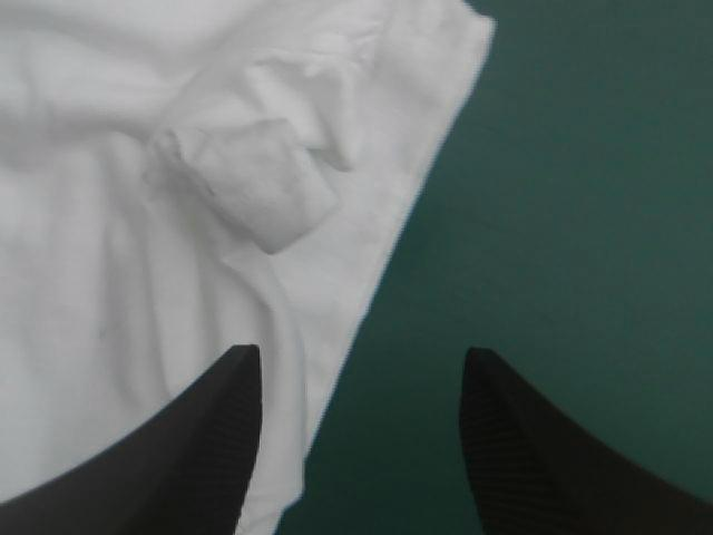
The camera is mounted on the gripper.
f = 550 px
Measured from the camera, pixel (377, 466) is 0.23 m away.
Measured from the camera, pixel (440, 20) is 0.19 m away.
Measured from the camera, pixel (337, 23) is 0.19 m away.
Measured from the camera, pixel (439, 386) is 0.22 m away.
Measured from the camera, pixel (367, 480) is 0.23 m away.
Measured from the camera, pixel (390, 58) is 0.20 m away.
